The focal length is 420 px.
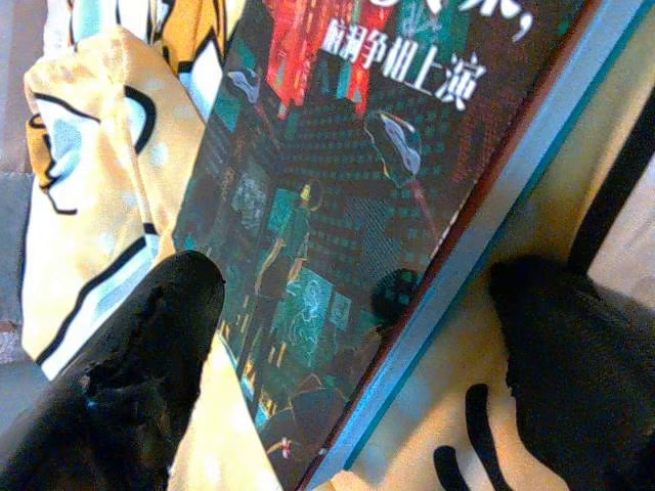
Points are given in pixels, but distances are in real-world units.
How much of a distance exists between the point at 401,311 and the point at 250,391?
0.086m

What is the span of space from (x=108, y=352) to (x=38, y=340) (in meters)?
0.276

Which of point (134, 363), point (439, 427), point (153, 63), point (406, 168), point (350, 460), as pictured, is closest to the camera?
point (134, 363)

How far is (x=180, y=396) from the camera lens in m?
0.072

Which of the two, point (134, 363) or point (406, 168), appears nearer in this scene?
point (134, 363)

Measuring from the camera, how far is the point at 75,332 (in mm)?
259

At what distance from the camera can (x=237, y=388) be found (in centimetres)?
16.3

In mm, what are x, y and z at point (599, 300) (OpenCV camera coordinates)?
(49, 10, 75)

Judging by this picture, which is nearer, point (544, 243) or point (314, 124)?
point (544, 243)

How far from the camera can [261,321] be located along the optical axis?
0.465 feet

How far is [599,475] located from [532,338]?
0.076 ft

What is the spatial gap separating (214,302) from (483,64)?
7.1 centimetres

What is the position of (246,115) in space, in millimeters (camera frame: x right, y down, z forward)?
(-30, -47, 153)

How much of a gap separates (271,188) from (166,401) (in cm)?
8.2

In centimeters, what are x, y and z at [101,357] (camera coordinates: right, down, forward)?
(-3.3, 1.6, 6.0)

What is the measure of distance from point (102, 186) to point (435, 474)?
0.229 m

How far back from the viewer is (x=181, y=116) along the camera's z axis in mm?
219

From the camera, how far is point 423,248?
0.265 feet

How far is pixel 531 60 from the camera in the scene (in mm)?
64

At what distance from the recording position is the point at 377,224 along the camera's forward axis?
3.62 inches

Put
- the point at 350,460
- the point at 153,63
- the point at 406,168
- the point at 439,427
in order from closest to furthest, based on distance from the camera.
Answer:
1. the point at 406,168
2. the point at 439,427
3. the point at 350,460
4. the point at 153,63

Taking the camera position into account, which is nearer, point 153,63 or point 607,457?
point 607,457

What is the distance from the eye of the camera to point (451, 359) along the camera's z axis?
10.8cm
